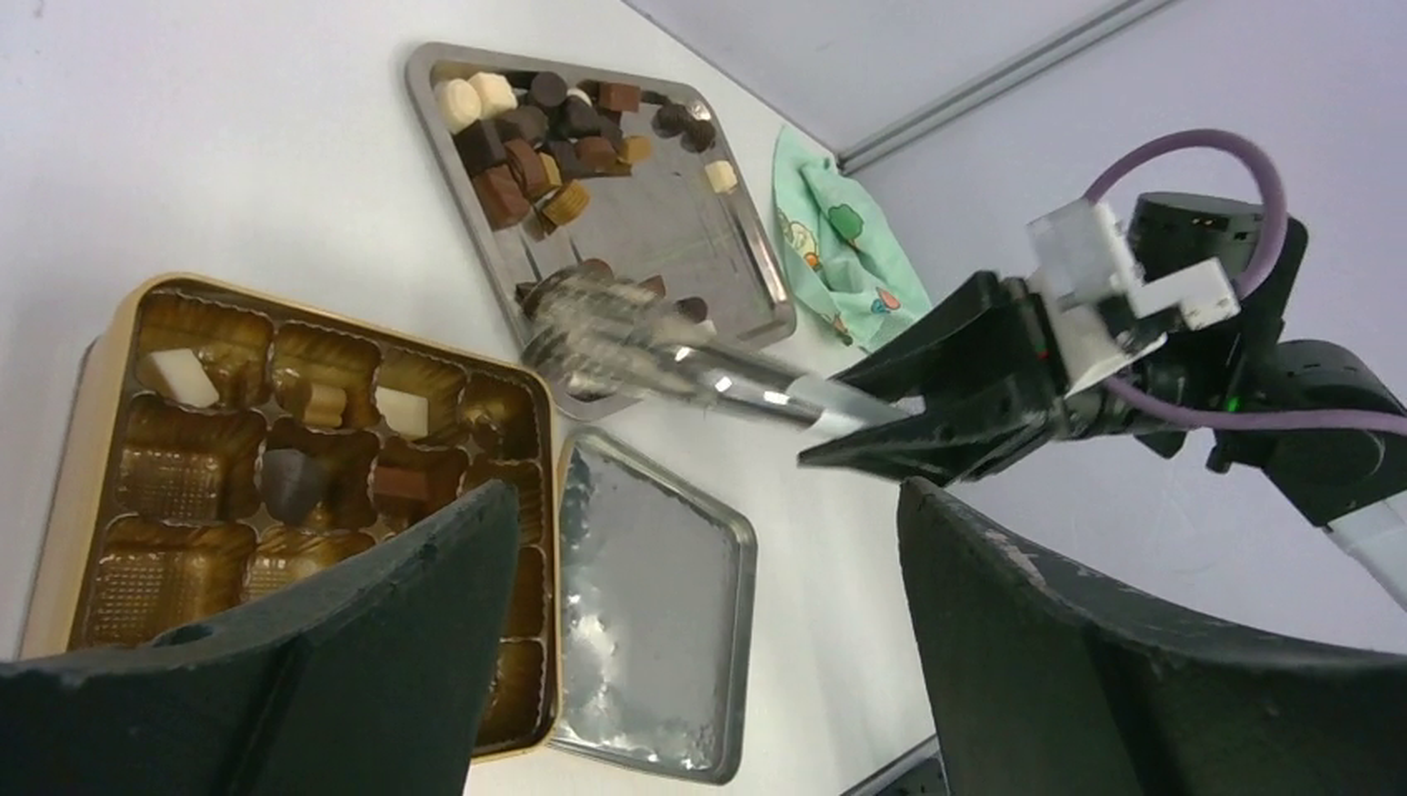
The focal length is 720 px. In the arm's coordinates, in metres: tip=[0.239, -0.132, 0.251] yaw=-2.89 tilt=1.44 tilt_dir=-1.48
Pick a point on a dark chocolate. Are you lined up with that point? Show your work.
Dark chocolate: pixel (550, 87)
Spot straight below the gripper: (263, 631)
Error right in the image ≈ 0.080 m
Error up in the image ≈ 0.381 m
Image right, in the arm's axes = (cos(yaw), sin(yaw)) = (cos(-2.89), sin(-2.89)) = (-0.969, -0.249)
Image up, in the arm's axes = (-sin(yaw), cos(yaw)) = (0.249, -0.969)
Move = error right · image right + error up · image up = 0.080 · (-0.969, -0.249) + 0.381 · (0.249, -0.969) = (0.017, -0.389) m
Target = tip + move = (0.239, -0.132) + (0.017, -0.389) = (0.256, -0.521) m
Length of the move = √(0.017² + (-0.389)²) = 0.389 m
Lined up (within 0.02 m)? 0.389 ≥ 0.02, so no
